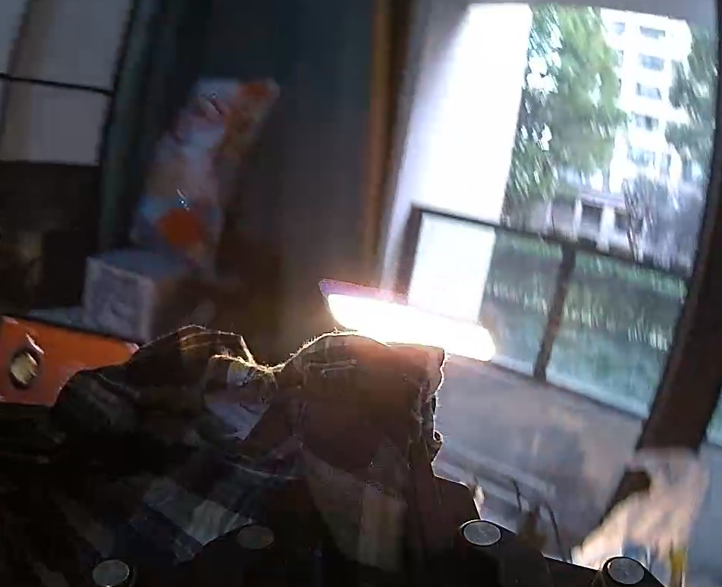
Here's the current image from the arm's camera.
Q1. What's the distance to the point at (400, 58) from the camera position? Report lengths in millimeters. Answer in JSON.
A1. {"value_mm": 455}

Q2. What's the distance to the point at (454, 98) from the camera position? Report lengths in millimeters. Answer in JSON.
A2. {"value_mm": 2062}

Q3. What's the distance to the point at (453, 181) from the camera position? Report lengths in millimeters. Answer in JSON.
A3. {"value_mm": 2143}

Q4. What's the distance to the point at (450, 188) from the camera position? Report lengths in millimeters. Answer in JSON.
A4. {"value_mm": 2155}

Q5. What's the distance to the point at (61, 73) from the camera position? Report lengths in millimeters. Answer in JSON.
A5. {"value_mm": 548}

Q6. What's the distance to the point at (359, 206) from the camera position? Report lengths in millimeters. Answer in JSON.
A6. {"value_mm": 482}

